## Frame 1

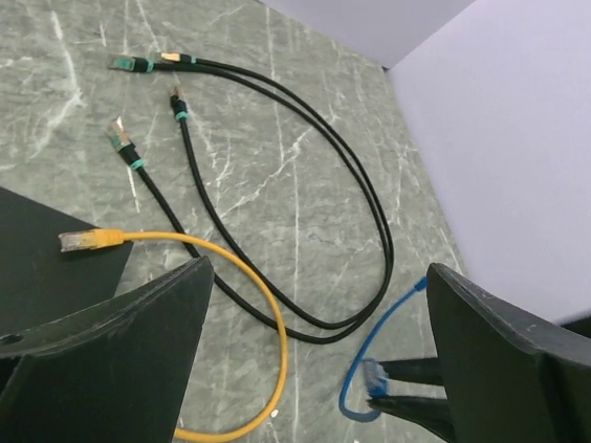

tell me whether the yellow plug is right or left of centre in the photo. Left.
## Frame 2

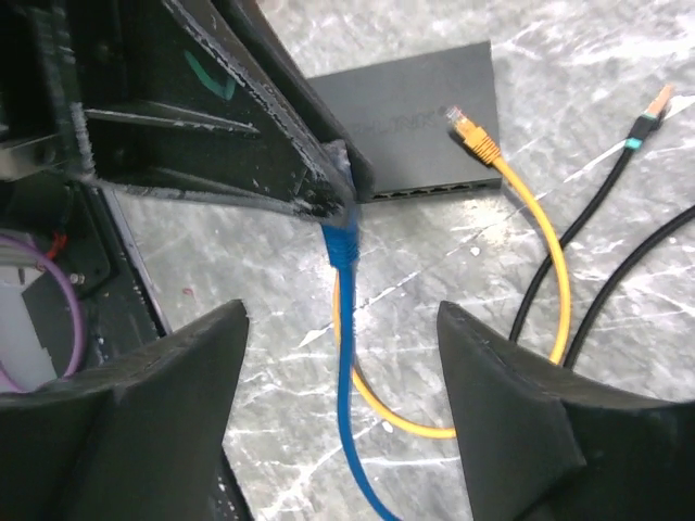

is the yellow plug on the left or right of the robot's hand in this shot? Right.
